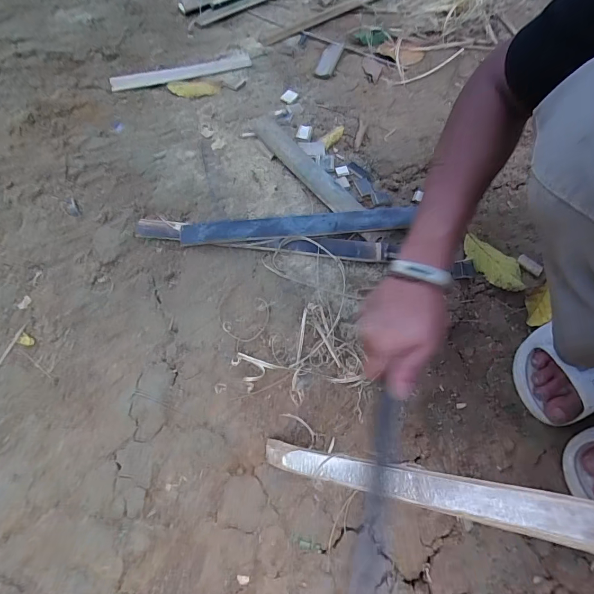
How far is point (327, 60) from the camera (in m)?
0.76
